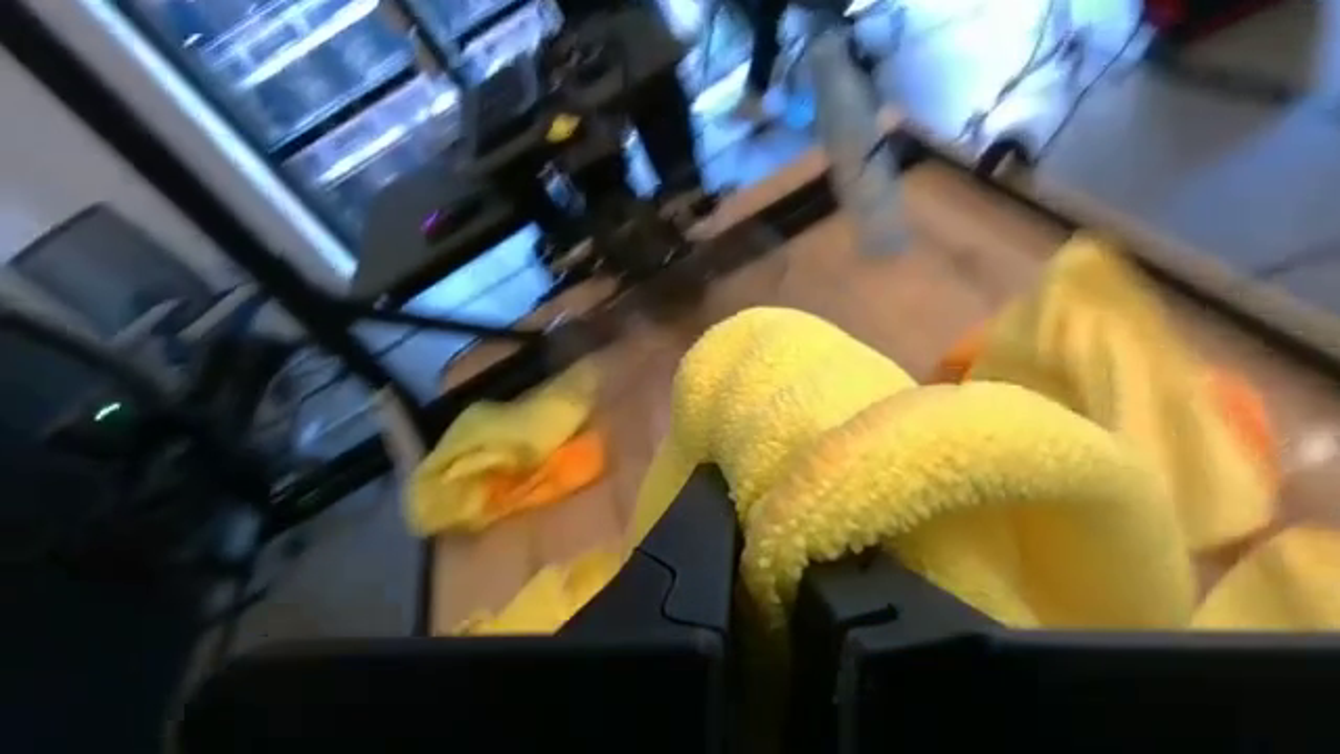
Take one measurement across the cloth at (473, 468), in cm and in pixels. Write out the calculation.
Actual size ≈ 20.5 cm
Endpoints: (408, 495), (586, 424)
Size in pixels = √((586 - 408)² + (495 - 424)²) = 192 px
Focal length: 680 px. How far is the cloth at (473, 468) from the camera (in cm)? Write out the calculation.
Depth = focal length · actual size / size in pixels = 680 · 20.5 / 192 = 72.6 cm
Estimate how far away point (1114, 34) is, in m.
2.40
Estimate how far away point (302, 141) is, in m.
3.44
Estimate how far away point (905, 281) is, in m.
0.71
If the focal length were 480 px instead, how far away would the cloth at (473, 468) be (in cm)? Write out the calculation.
Depth = focal length · actual size / size in pixels = 480 · 20.5 / 192 = 51.2 cm
